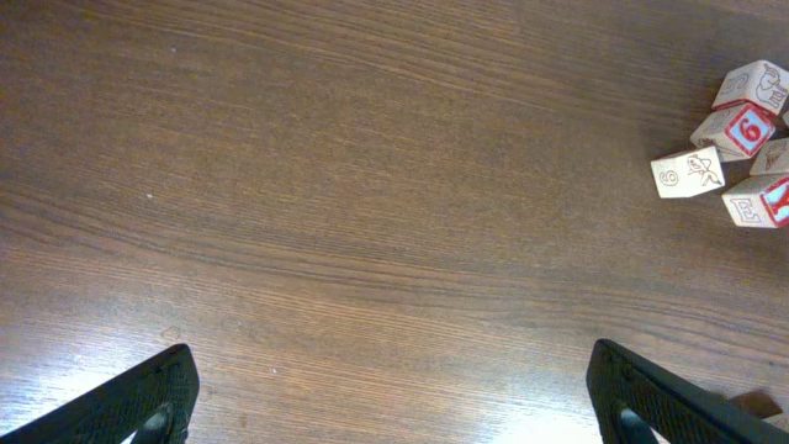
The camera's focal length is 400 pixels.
Measured left/right from the fingertips, the pale beige block at (735, 128) sits two hundred forty-eight millimetres to the right.
The camera is separated from the pale beige block at (735, 128) by two hundred eighty-nine millimetres.
